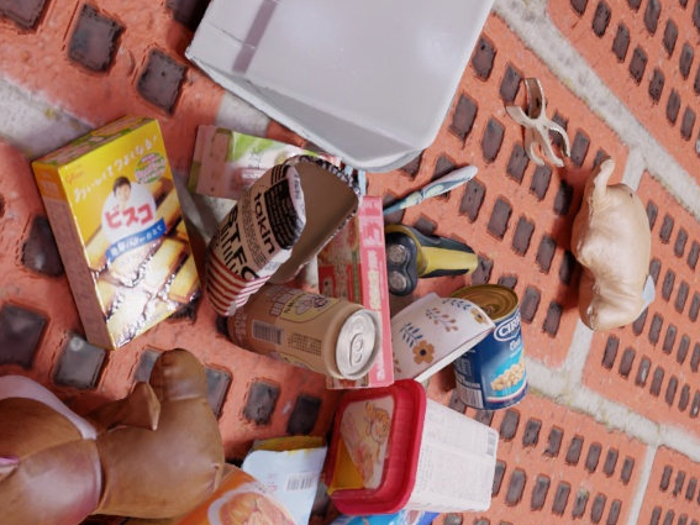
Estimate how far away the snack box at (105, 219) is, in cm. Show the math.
Edge pixels: (90, 131), (154, 326)
Real size ≈ 14.1 cm
Size in the image = √((154 − 90)² + (326 − 131)²) = 205 px
Focal length ≈ 1130 px
Distance = focal length × real size ÷ size in the image = 1130 × 14.1 ÷ 205 = 77.7 cm
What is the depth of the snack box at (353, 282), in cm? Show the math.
Edge pixels: (364, 196), (376, 386)
Real size ≈ 15.5 cm
Size in the image = √((376 − 364)² + (386 − 196)²) = 190 px
Distance = focal length × real size ÷ size in the image = 1130 × 15.5 ÷ 190 = 92.2 cm
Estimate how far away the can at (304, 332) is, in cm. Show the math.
Edge pixels: (228, 317), (372, 364)
Real size ≈ 11.8 cm
Size in the image = √((372 − 228)² + (364 − 317)²) = 151 px
Distance = focal length × real size ÷ size in the image = 1130 × 11.8 ÷ 151 = 88.3 cm
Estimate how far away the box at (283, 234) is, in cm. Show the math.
Edge pixels: (340, 165), (210, 303)
Real size ≈ 13.7 cm
Size in the image = √((340 − 210)² + (303 − 165)²) = 190 px
Distance = focal length × real size ÷ size in the image = 1130 × 13.7 ÷ 190 = 81.5 cm
